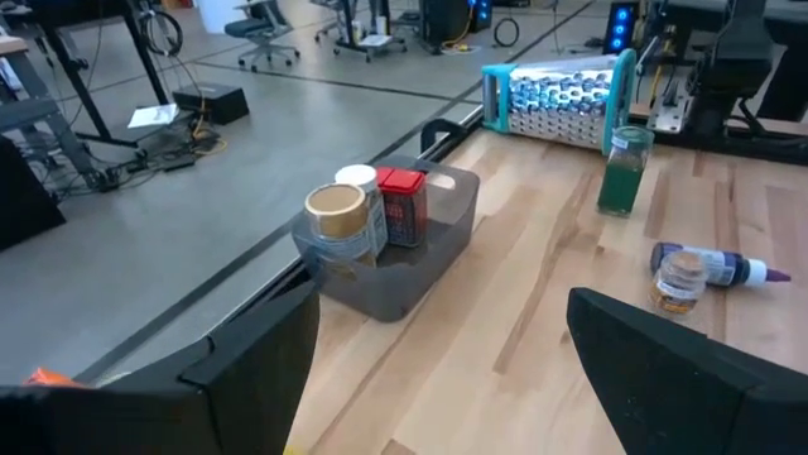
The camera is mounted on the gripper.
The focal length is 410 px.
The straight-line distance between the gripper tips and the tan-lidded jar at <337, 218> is 26.1 centimeters.
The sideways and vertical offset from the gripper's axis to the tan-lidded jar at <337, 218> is 7.2 centimeters left and 5.6 centimeters down.
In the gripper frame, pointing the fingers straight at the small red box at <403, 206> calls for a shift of 1.6 centimeters left and 6.3 centimeters down.
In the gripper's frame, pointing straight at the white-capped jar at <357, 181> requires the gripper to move down.
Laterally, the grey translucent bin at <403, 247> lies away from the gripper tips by 1.6 centimeters left.
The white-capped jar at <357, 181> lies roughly 29.1 centimeters from the fingertips.
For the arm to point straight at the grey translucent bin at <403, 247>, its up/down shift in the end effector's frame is 11.0 centimeters down.
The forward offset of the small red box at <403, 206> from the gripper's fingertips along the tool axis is 30.4 centimeters.
